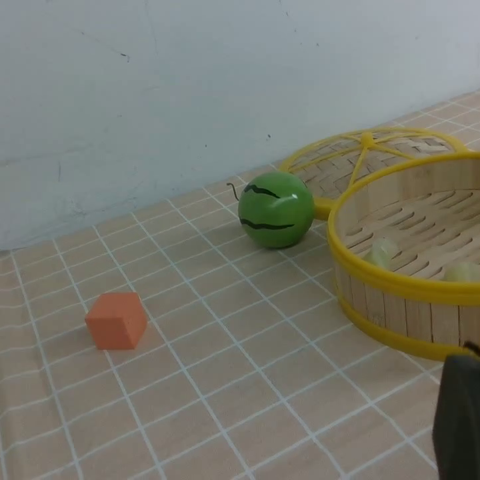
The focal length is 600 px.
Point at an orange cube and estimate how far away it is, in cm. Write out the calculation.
Pixel: (115, 319)
Endpoints: (85, 321), (146, 321)
Size in pixels = 146 - 85 = 61 px
Physical size ≈ 5.1 cm
Distance = focal length × physical size / size in pixels = 600 × 5.1 / 61 = 50.2 cm
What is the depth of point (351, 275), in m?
0.456
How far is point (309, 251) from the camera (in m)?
0.594
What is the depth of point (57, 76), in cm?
66.3
